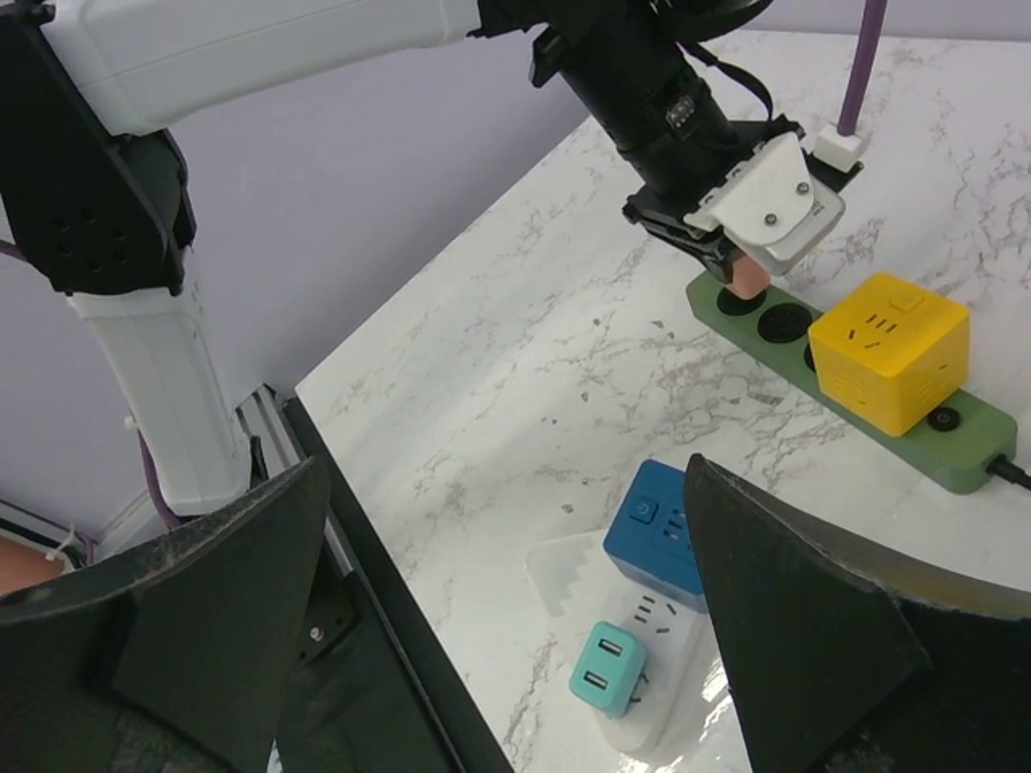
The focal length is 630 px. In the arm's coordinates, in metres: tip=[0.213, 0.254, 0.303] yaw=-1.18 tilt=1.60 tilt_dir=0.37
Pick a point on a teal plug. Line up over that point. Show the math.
Teal plug: at (609, 664)
Where the gripper would land: (752, 743)
Error right in the image ≈ -0.050 m
Error up in the image ≈ 0.028 m
Image right, in the arm's axes = (cos(yaw), sin(yaw)) = (cos(-1.18), sin(-1.18)) = (0.381, -0.925)
Image up, in the arm's axes = (-sin(yaw), cos(yaw)) = (0.925, 0.381)
Move = error right × image right + error up × image up = -0.050 × (0.381, -0.925) + 0.028 × (0.925, 0.381) = (0.007, 0.057) m
Target = tip + move = (0.213, 0.254) + (0.007, 0.057) = (0.220, 0.311) m
Distance to move = √(0.007² + 0.057²) = 0.057 m
Already lined up (within 0.02 m)? 0.057 ≥ 0.02, so no
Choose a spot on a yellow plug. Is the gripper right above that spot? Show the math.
Yellow plug: at (893, 345)
Where the gripper would land: (752, 743)
Error right in the image ≈ 0.136 m
Error up in the image ≈ 0.157 m
Image right, in the arm's axes = (cos(yaw), sin(yaw)) = (cos(-1.18), sin(-1.18)) = (0.381, -0.925)
Image up, in the arm's axes = (-sin(yaw), cos(yaw)) = (0.925, 0.381)
Move = error right × image right + error up × image up = 0.136 × (0.381, -0.925) + 0.157 × (0.925, 0.381) = (0.197, -0.066) m
Target = tip + move = (0.213, 0.254) + (0.197, -0.066) = (0.410, 0.188) m
Distance to move = √(0.197² + (-0.066)²) = 0.208 m
Lined up (within 0.02 m)? 0.208 ≥ 0.02, so no
